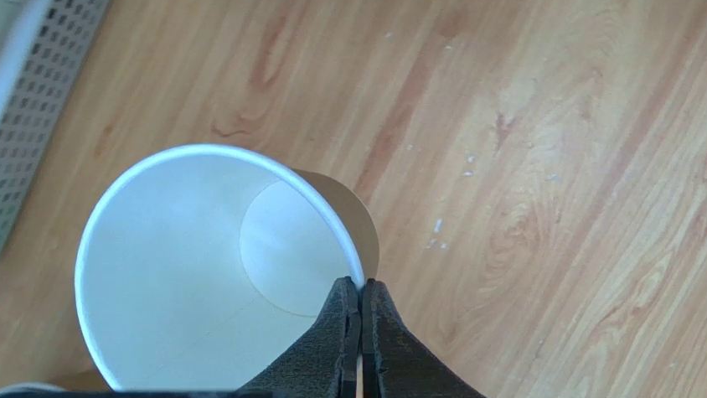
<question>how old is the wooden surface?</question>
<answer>Can't tell its age from a photo.</answer>
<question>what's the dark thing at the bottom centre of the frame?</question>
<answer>It looks like the tips of the gripper's jaws.</answer>
<question>is pixel (x=447, y=232) further away than 20cm from cam
Yes or no?</question>
<answer>yes</answer>
<question>The table at (x=576, y=111) — depth (cm)? Leave out the unit.</question>
<answer>34.8</answer>
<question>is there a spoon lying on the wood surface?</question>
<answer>No, there's no spoon in view.</answer>
